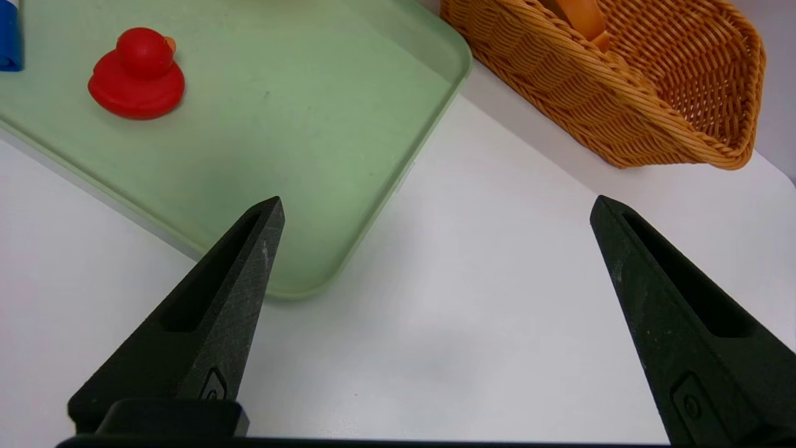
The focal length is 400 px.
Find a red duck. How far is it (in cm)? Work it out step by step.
Position in the image: (137, 74)
Opposite edges: (122, 116), (159, 34)
Size in the image = √((159 − 122)² + (116 − 34)²) = 90 px
Real size ≈ 5.0 cm
Depth = focal length × real size / size in the image = 400 × 5.0 / 90 = 22.2 cm
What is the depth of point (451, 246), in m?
0.287
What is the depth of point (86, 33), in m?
0.249
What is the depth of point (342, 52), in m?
0.310
